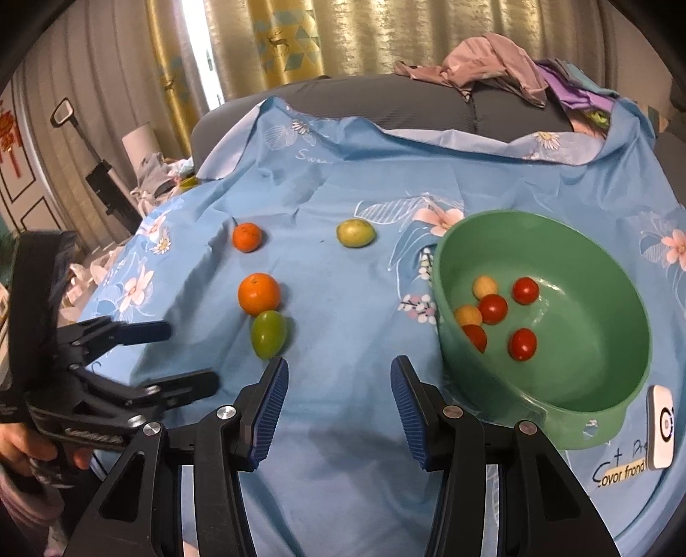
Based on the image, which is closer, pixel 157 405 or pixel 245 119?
pixel 157 405

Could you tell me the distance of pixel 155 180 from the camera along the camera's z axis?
604mm

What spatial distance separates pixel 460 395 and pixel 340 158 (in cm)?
55.6

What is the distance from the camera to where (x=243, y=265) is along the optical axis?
1.111 ft

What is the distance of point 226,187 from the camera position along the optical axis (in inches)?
20.25

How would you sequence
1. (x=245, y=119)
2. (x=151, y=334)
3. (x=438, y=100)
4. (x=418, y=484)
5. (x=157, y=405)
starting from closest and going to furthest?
(x=157, y=405), (x=418, y=484), (x=151, y=334), (x=438, y=100), (x=245, y=119)

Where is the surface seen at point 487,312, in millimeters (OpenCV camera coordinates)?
(132, 16, 212)

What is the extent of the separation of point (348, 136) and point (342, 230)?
324 mm

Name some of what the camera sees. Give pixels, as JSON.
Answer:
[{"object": "green plastic bowl", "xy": [600, 386]}, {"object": "small white tag", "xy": [661, 427]}]

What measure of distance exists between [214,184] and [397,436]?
661 millimetres

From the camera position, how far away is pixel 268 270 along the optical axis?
0.325 m

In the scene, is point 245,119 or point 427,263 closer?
point 427,263

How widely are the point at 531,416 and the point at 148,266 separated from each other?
0.518m

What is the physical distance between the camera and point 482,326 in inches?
8.58

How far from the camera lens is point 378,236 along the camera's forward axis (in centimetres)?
32.9

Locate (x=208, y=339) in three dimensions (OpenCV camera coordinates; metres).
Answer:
(-0.146, 0.050, 0.261)

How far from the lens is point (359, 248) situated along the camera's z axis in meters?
0.324

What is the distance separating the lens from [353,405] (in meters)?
0.173
